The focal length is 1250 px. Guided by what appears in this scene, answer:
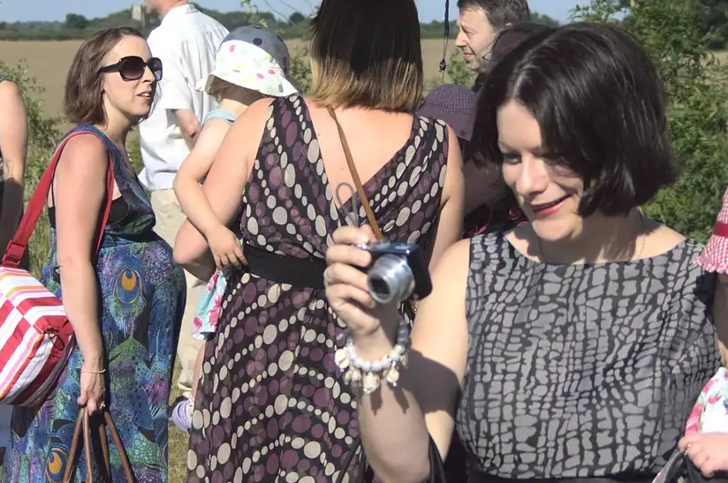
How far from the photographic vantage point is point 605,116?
2.23 metres

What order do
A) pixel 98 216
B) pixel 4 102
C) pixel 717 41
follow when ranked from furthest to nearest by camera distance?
pixel 717 41 → pixel 4 102 → pixel 98 216

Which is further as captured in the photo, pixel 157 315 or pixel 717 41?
pixel 717 41

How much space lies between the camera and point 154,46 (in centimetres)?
789

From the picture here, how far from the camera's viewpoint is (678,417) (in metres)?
2.23

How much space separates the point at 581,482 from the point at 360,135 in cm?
134

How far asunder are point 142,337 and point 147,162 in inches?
148

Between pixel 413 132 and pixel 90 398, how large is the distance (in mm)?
1536

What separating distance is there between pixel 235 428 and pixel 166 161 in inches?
187

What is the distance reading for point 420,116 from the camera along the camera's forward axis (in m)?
3.50

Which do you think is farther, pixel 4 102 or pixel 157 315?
pixel 4 102

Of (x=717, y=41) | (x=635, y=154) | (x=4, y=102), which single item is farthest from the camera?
(x=717, y=41)

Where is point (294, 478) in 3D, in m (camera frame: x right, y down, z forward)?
(-0.18, 0.62, 3.26)

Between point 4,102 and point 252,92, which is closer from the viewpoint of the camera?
point 252,92

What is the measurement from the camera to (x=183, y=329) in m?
7.77

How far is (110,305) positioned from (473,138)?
2.16m

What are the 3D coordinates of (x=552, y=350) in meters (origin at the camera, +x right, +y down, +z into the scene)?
(0.34, 0.20, 2.26)

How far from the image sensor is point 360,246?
75.9 inches

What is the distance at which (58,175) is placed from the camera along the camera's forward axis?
4167 millimetres

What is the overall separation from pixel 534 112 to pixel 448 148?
44.3 inches

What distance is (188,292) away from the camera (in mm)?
8115

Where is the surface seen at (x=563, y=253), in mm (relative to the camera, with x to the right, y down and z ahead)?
(374, 23, 2349)

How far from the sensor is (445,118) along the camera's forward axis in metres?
3.94
